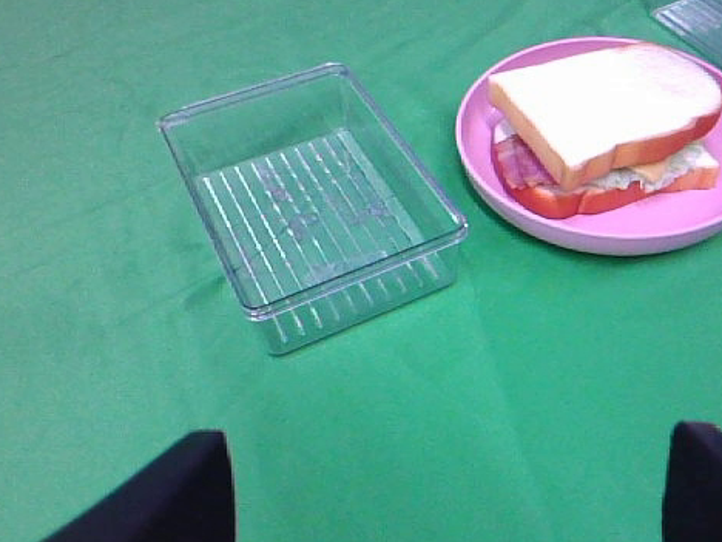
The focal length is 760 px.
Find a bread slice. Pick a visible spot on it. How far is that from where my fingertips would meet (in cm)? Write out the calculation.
Where the fingertips would meet: pixel (445, 480), depth ≈ 12.1 cm
Bread slice: pixel (600, 111), depth ≈ 48.9 cm
Ahead = object depth - fingertip depth = 48.9 - 12.1 = 36.8 cm
Right of the fingertips ≈ 9.9 cm
Down from the fingertips ≈ -13.9 cm
Straight-line distance = √(ahead² + right² + down²) = √(36.8² + 9.9² + (-13.9)²) = 40.6 cm
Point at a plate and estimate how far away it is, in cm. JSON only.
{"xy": [667, 221], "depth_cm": 49.3}
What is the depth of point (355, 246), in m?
0.49
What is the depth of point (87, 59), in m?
0.63
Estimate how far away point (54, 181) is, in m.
0.53
